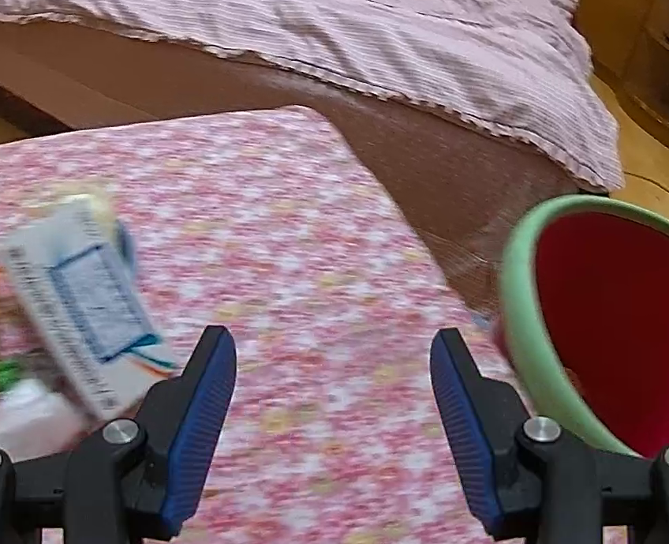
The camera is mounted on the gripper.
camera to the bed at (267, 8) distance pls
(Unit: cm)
77.0 centimetres.
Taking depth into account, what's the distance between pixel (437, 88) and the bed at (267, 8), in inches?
13.9 inches.
